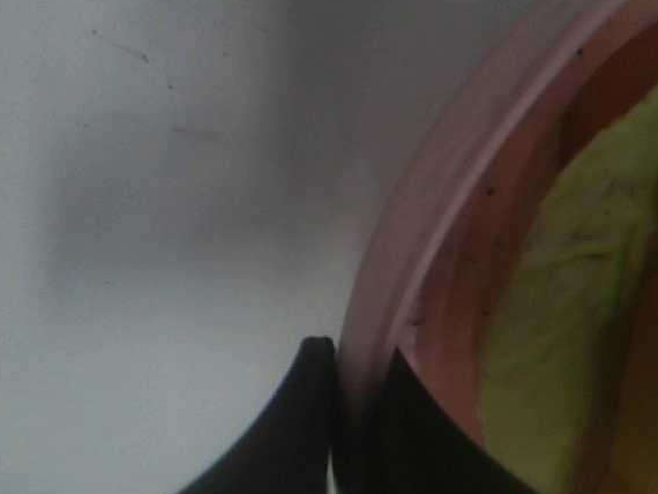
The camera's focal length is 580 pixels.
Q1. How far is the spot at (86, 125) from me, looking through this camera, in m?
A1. roughly 0.148m

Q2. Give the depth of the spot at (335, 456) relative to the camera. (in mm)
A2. roughly 102mm

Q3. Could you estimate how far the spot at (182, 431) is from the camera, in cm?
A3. roughly 19.1cm

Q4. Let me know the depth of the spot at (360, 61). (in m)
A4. roughly 0.163m

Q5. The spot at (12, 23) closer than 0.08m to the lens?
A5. no

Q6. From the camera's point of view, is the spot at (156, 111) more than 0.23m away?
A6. no

